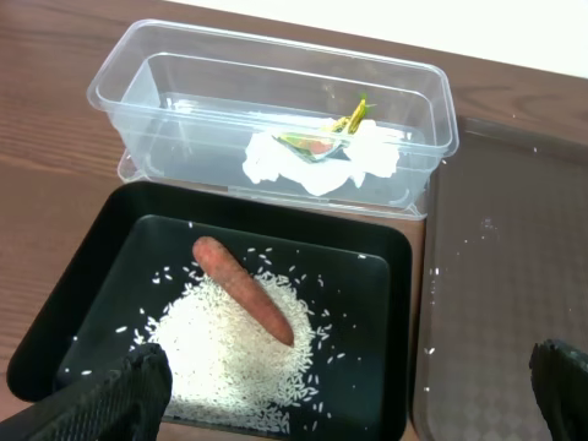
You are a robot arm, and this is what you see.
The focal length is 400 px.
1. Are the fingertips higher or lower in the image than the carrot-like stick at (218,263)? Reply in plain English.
The fingertips are lower in the image.
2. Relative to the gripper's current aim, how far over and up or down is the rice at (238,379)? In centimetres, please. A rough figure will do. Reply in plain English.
Needs 9 cm left and 18 cm down to point at the rice at (238,379).
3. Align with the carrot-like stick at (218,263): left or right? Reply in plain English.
I'm going with left.
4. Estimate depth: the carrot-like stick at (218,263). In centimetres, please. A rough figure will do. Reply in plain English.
The camera is 34 cm from the carrot-like stick at (218,263).
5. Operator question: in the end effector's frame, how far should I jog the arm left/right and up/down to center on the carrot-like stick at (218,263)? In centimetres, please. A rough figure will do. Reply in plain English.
Aligning the claw with the carrot-like stick at (218,263) in the gripper's frame takes 11 cm left and 11 cm down.
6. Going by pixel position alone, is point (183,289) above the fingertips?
Yes.
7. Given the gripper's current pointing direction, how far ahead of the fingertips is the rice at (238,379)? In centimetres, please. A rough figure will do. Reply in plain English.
Roughly 15 cm.
